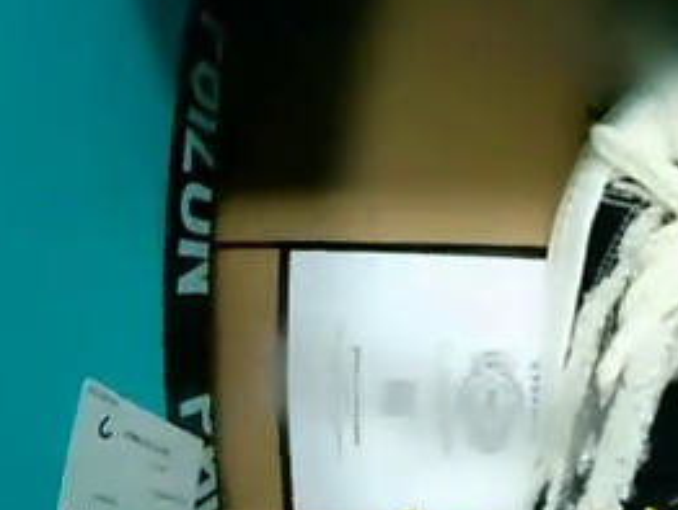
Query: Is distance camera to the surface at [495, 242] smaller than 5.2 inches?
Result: nope
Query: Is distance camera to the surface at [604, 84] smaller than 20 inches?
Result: yep
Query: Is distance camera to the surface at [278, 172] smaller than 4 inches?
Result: nope
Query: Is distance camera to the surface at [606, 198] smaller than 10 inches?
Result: yep
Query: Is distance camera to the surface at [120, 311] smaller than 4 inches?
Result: nope
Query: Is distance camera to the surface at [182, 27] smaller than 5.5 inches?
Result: nope
